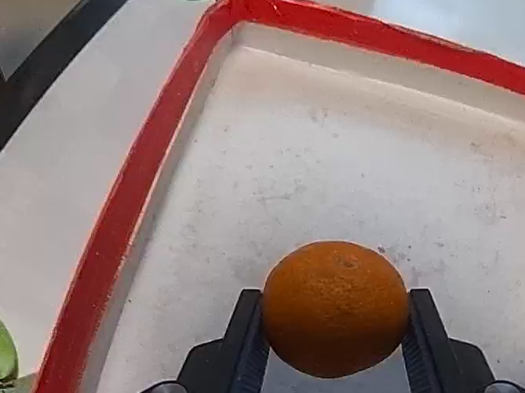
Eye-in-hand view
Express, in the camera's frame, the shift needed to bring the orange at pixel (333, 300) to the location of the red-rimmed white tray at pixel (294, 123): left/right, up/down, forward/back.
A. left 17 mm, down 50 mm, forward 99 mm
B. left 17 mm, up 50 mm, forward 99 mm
B.
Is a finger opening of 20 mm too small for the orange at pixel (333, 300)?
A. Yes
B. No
A.
